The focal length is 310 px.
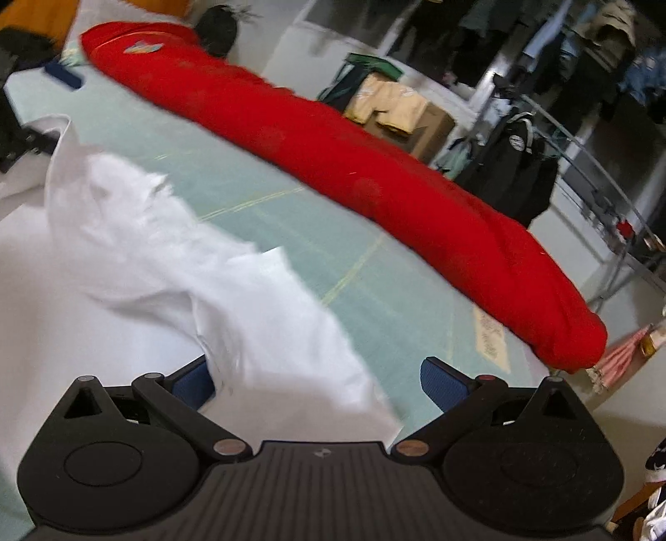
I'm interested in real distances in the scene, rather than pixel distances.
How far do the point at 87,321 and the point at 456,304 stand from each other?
1.599 feet

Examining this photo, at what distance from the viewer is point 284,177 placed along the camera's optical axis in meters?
0.507

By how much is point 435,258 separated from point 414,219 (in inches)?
3.04

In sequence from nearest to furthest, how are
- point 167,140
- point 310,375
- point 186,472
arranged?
point 186,472
point 310,375
point 167,140

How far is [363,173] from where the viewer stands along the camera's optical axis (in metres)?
0.506

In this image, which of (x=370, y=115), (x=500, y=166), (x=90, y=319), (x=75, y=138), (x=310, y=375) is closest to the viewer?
(x=90, y=319)

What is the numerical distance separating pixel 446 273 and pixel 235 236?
1.210ft

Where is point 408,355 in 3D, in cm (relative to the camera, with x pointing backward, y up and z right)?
(-31.8, -7.2, 9.3)

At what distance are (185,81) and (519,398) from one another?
746 mm

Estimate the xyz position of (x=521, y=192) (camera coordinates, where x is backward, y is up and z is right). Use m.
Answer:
(-1.378, 0.519, 1.089)

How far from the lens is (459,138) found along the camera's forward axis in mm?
1626

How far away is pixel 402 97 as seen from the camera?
1330 millimetres

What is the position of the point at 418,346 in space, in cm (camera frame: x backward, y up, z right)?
(-33.8, -6.6, 11.1)

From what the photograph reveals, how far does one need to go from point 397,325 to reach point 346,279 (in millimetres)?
81

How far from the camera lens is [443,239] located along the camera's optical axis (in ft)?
1.657

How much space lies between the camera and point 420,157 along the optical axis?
5.015 ft

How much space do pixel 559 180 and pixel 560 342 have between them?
1869 mm

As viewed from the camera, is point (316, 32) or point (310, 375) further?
point (316, 32)

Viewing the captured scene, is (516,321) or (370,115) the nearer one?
(516,321)

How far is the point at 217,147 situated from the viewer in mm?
486

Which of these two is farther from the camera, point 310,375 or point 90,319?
point 310,375

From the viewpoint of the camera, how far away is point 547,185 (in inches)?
54.11

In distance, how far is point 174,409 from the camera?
7.1cm
